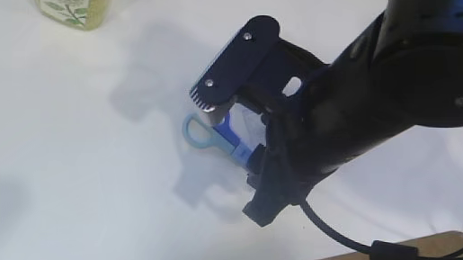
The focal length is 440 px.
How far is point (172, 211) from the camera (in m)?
0.399
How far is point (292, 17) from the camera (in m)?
0.472
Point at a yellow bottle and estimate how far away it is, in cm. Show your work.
Location: (78, 11)
Endpoints: (42, 12), (105, 12)
Apparent size = 105 - 42 = 63 px
Physical size ≈ 5.3 cm
Depth = focal length * physical size / apparent size = 440 * 5.3 / 63 = 37.0 cm
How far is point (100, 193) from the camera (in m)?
0.381
